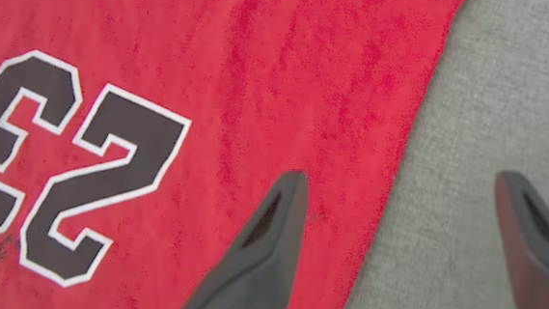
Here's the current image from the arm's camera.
* **sensor-to-point at x=294, y=68 distance (inches):** 8.2
* **range to the point at x=141, y=242 (inches):** 8.2
* **the point at x=520, y=93 distance to camera (inches):** 7.1
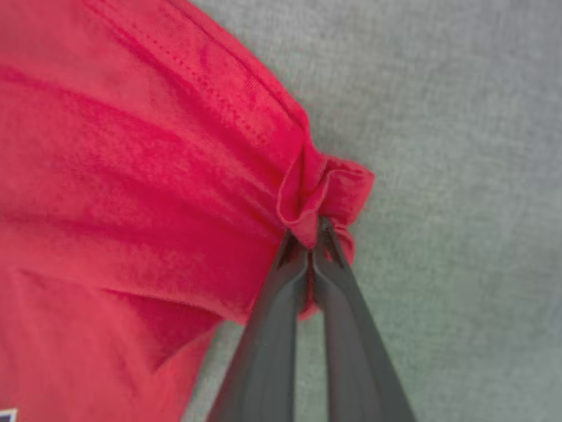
* **sensor-to-point at x=436, y=226 distance (inches):** 4.0
* **range to the point at x=430, y=133 (inches):** 3.8
* **the point at x=62, y=310 distance to camera (inches):** 4.5
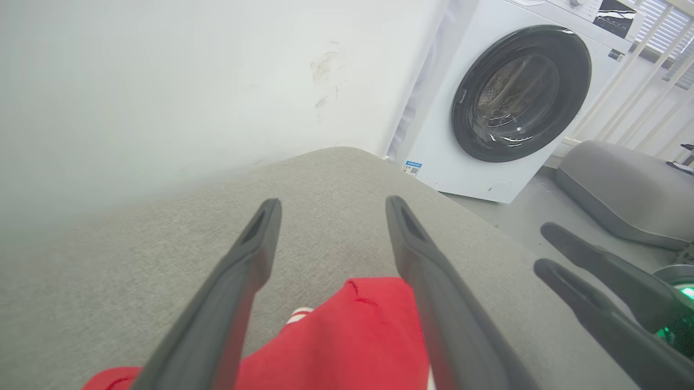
* **sensor-to-point at x=265, y=62 distance (inches):** 19.8
* **range to the point at x=290, y=140 (inches):** 26.3
* **the point at x=373, y=261 distance to camera (inches):** 11.9
